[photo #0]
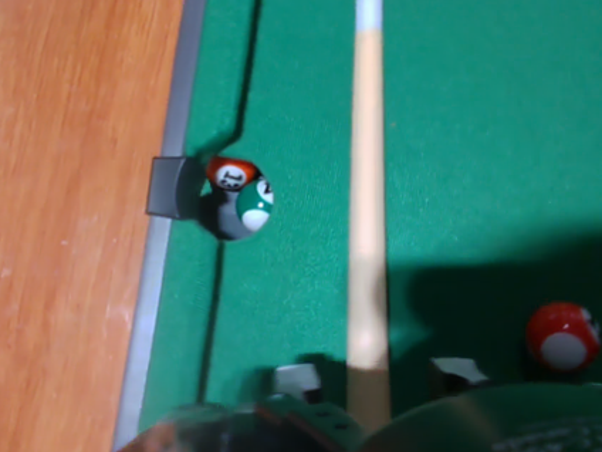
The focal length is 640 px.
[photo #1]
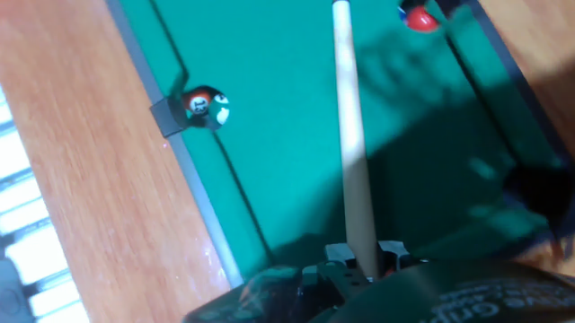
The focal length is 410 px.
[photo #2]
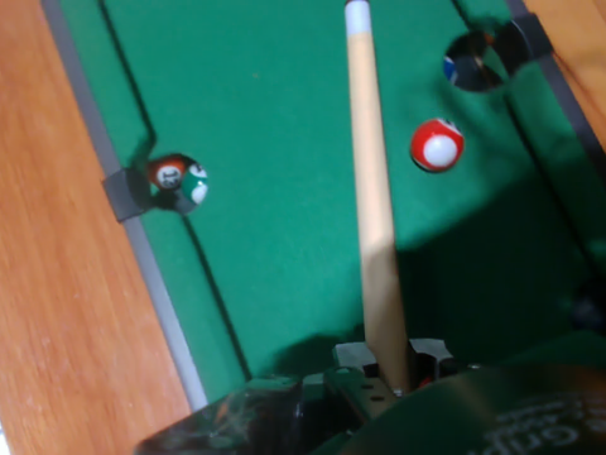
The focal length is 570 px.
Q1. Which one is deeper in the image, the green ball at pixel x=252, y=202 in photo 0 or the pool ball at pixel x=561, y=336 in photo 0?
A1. The green ball.

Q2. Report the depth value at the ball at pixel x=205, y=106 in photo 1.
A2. 0.311 meters.

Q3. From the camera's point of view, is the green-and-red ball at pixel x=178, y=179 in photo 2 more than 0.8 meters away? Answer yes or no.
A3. No.

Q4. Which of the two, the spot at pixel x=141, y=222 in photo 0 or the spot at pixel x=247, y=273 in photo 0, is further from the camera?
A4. The spot at pixel x=141, y=222 in photo 0.

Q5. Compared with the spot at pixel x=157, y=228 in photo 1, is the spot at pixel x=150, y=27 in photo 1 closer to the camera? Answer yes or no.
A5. Yes.

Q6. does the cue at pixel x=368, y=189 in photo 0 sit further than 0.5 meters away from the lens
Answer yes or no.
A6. No.

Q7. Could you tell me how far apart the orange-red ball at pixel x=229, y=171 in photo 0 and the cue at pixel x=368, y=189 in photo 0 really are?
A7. 0.066 meters.

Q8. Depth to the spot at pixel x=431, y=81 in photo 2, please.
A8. 0.305 meters.

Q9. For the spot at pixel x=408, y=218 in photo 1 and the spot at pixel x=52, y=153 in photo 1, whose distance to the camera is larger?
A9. The spot at pixel x=52, y=153 in photo 1.

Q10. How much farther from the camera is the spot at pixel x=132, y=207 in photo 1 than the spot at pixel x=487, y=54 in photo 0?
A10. 0.055 meters.

